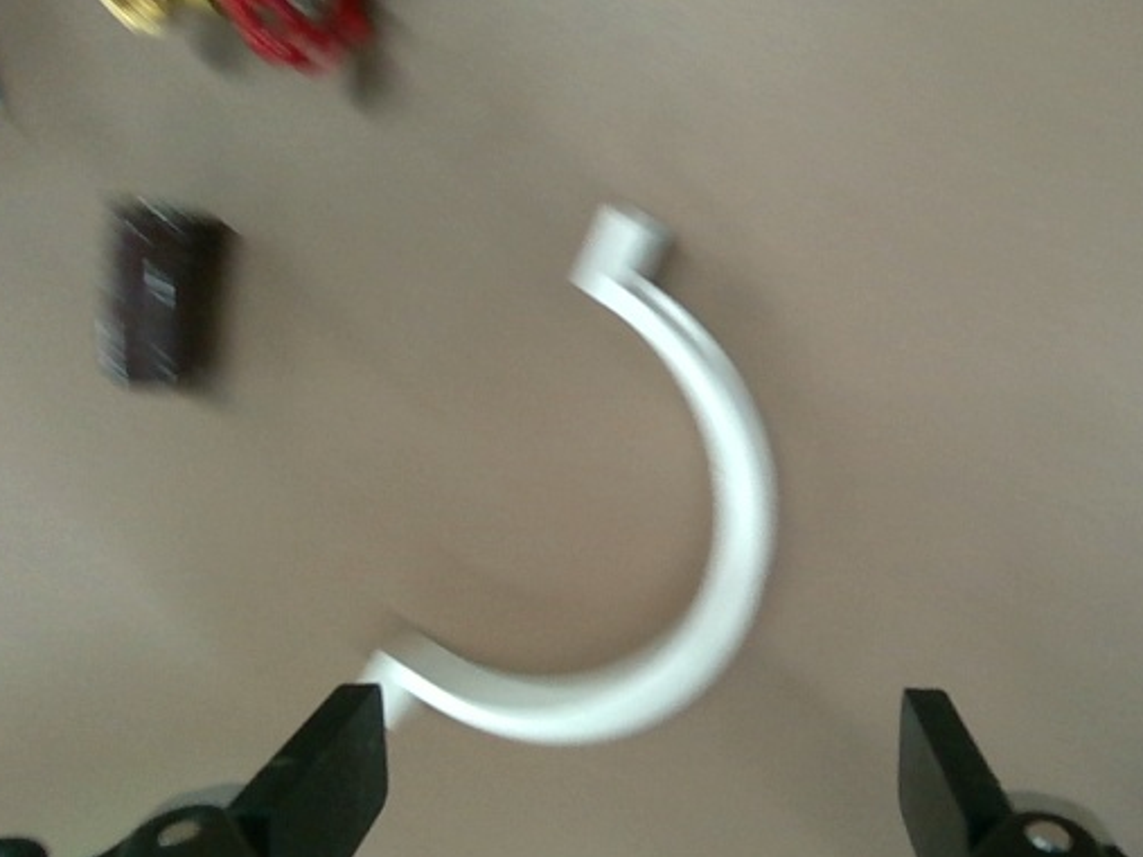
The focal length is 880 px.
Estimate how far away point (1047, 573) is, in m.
0.267
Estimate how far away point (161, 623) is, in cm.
35.2
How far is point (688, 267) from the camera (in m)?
0.273
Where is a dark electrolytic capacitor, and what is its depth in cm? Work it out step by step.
Pixel: (165, 249)
Edge pixels: (153, 384), (172, 205)
Span in the image = sqrt((172 - 153)**2 + (384 - 205)**2) = 180 px
Real span ~ 6.2 cm
Distance from the camera = focal length * real span / span in the image = 880 * 6.2 / 180 = 30.3 cm
